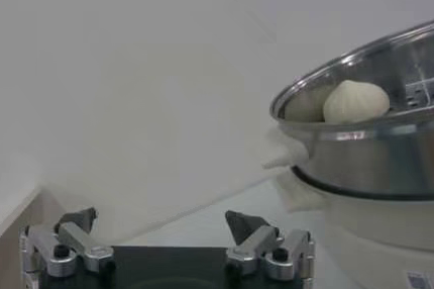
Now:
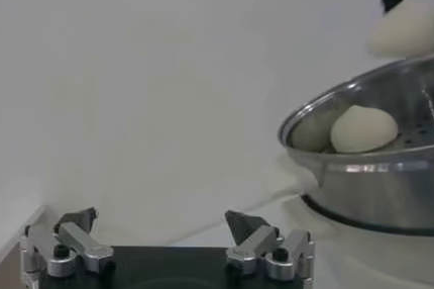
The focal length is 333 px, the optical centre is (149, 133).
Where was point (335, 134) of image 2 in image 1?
[328, 108]
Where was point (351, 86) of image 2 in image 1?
[344, 61]
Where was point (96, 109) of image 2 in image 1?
[89, 90]
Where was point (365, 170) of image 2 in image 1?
[355, 137]
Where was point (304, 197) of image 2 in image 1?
[294, 169]
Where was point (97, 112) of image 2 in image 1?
[90, 93]
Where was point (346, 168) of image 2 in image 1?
[336, 136]
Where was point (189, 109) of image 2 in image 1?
[183, 89]
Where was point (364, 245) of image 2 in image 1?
[353, 213]
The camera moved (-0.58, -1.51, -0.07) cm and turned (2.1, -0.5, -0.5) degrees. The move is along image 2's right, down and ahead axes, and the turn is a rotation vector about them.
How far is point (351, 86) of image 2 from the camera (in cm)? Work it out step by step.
Match in image 1: (344, 61)
Lens distortion: small
Without the rotation = (344, 61) rotated by (-2.1, 0.5, 0.5) degrees = (347, 75)
Parallax in y = 75 - 86 = -11 px
Pixels from centre = 75 - 133 = -58 px
Depth = (focal length × move down - pixels from centre × move ahead) / parallax = (333 × (-1.51) - (-58) × (-0.07)) / (-11) = (-502.83 - 4.06) / (-11) = -506.89 / (-11) = 46.1 cm
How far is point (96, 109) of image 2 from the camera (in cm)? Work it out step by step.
Match in image 1: (89, 90)
Lens distortion: small
Without the rotation = (89, 90) rotated by (-2.1, 0.5, 0.5) degrees = (93, 102)
Parallax in y = 102 - 109 = -7 px, too small to triangulate
Depth by eye ≈ 70.5 cm
